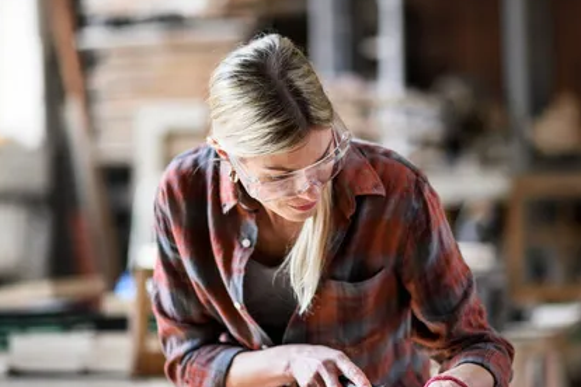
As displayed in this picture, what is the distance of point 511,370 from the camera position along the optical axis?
2.97 m

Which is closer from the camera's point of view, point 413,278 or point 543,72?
point 413,278

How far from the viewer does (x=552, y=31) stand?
1333 centimetres

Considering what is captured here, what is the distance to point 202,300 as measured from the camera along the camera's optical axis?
3078 millimetres

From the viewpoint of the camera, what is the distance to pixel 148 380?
15.6ft

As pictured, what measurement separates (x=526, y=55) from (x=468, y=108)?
2.10 ft

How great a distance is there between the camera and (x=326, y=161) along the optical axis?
110 inches

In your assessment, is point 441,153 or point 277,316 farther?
point 441,153

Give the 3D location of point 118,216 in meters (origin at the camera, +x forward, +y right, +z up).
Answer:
(11.12, -1.33, -0.18)

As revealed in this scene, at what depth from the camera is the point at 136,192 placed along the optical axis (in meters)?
7.89

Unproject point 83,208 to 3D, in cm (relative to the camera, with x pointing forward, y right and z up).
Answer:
(1058, -153, -11)

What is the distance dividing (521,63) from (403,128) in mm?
2381

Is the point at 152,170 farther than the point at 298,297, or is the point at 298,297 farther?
the point at 152,170

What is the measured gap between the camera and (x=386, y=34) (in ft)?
34.8

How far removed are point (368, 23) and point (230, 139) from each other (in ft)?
34.8

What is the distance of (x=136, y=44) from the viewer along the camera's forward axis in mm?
9846

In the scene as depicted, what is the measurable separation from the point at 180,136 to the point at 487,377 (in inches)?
194

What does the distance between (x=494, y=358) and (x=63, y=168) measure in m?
7.93

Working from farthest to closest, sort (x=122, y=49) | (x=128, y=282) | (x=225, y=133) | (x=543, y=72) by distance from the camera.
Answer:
1. (x=543, y=72)
2. (x=122, y=49)
3. (x=128, y=282)
4. (x=225, y=133)

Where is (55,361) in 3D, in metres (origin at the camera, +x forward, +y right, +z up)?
(4.86, -0.80, -0.57)

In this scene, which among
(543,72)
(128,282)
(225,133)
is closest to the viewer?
(225,133)

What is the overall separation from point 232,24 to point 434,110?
1679mm

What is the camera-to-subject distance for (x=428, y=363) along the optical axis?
3.18 meters
